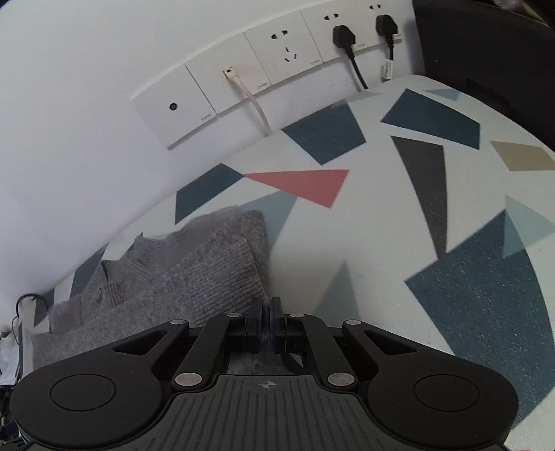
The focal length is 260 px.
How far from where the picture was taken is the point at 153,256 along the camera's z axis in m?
0.29

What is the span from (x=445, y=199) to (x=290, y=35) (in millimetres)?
284

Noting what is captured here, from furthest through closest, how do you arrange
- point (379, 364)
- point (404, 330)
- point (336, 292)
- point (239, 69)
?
point (239, 69) → point (336, 292) → point (404, 330) → point (379, 364)

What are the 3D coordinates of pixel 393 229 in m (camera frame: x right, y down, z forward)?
(0.103, -0.010, 0.192)

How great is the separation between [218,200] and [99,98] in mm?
226

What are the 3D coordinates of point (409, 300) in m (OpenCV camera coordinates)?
(0.099, 0.041, 0.156)

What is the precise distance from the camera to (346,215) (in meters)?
0.22

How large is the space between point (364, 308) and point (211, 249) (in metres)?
0.14

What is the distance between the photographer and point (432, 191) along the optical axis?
0.19m

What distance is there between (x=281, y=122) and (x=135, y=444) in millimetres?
395

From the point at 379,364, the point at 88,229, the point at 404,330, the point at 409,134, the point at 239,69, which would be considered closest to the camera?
the point at 379,364

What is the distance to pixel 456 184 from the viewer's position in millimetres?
184

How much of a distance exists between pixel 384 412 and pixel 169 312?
204mm

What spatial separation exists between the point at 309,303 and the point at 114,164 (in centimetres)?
33.6

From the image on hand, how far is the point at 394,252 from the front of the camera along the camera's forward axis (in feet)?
0.59

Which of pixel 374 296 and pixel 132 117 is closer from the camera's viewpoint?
pixel 374 296

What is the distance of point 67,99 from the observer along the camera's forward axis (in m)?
0.23

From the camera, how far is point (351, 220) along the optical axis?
0.21 m

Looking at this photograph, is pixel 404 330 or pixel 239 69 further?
pixel 239 69

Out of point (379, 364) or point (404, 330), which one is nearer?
point (379, 364)

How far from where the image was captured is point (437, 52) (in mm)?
246

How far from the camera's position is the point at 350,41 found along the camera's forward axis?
27.5 cm

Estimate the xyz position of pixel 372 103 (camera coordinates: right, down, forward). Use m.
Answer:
(0.150, -0.193, 0.304)
